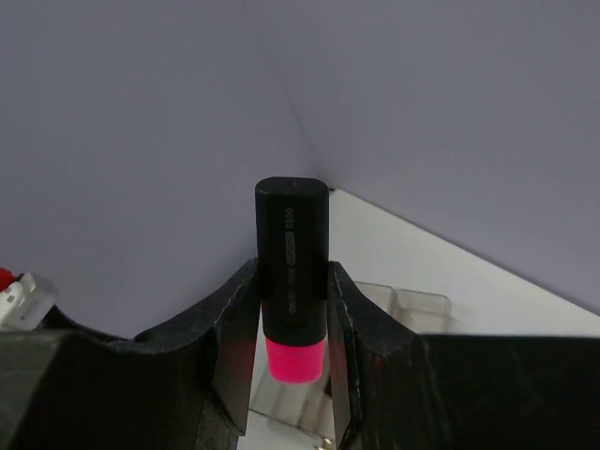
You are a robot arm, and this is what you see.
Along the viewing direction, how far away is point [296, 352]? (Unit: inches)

5.5 in.

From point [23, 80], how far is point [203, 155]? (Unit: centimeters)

26.1 cm.

